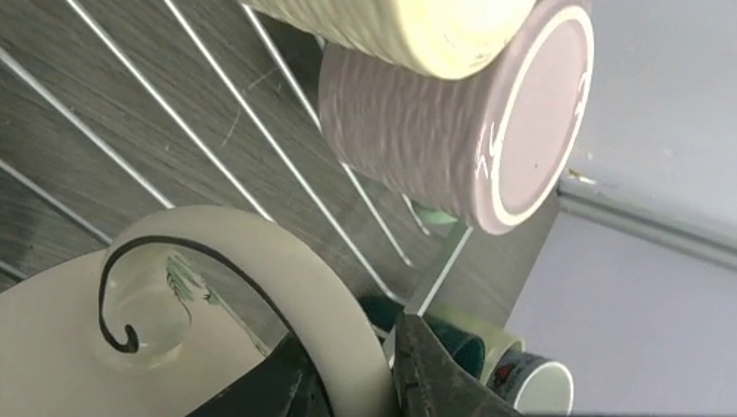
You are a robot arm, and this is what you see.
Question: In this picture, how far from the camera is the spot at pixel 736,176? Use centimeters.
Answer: 57.7 cm

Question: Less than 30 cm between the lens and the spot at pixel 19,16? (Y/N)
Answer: Y

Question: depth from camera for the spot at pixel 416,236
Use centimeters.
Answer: 49.2 cm

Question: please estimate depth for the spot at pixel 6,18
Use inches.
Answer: 8.1 in

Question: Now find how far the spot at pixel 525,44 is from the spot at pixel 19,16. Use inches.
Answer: 6.6 in

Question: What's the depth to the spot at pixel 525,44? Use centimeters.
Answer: 22.5 cm

